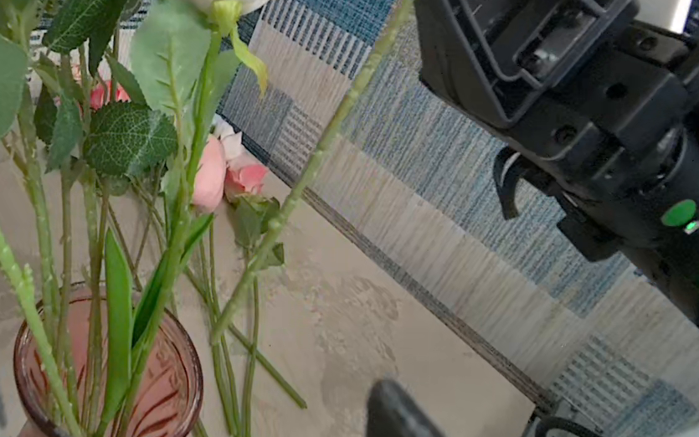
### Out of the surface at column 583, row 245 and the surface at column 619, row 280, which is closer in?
The surface at column 583, row 245.

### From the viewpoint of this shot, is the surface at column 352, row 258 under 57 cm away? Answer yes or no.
No.

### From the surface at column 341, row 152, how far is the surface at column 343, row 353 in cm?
Around 33.6 cm.

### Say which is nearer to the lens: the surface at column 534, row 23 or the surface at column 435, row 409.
The surface at column 534, row 23.

